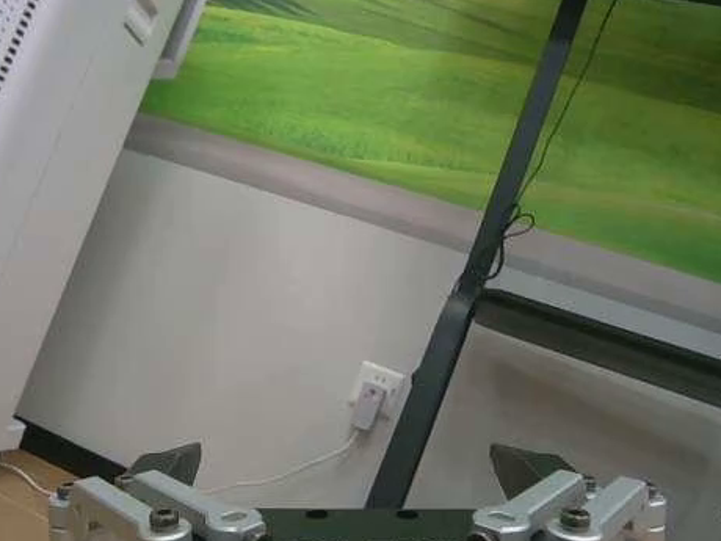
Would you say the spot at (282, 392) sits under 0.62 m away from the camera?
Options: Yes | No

No

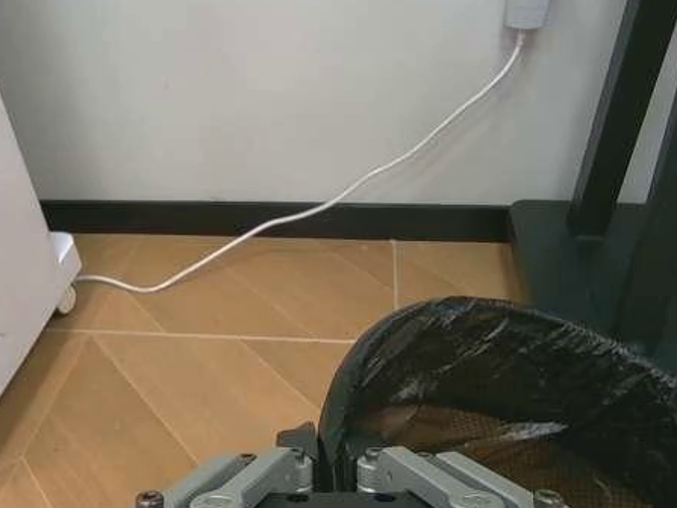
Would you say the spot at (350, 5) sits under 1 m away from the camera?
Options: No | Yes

Yes

